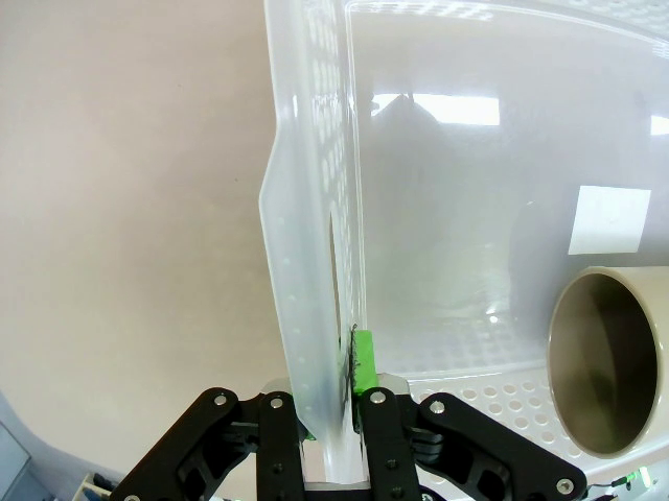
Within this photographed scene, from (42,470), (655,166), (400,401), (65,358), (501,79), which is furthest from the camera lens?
(42,470)

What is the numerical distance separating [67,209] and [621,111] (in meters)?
0.314

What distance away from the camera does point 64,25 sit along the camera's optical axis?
0.140 meters

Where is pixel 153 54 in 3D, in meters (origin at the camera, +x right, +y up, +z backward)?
(-0.086, 0.096, -0.148)

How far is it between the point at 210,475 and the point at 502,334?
167 millimetres

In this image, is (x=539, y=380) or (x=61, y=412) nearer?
(x=539, y=380)

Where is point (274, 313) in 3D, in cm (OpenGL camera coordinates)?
(-3.3, -3.2, -20.7)

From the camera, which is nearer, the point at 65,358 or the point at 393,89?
the point at 393,89

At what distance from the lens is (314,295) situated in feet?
0.301

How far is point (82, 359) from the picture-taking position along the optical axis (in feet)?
0.820

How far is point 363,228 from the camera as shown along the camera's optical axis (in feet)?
0.569

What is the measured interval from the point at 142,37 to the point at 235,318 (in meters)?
0.160

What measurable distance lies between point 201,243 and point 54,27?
15.7 cm

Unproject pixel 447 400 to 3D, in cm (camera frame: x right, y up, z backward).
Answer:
(3.2, -4.1, -9.9)

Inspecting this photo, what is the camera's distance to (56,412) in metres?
0.301

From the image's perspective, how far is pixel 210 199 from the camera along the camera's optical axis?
179 mm

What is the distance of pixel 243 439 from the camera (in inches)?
3.95

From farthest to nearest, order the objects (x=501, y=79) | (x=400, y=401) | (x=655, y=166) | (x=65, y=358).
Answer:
(x=65, y=358) > (x=655, y=166) > (x=501, y=79) > (x=400, y=401)

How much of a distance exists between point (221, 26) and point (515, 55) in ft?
0.427

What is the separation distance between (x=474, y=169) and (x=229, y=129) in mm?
112

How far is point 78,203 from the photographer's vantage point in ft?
0.616

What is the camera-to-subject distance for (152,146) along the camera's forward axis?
0.555 ft
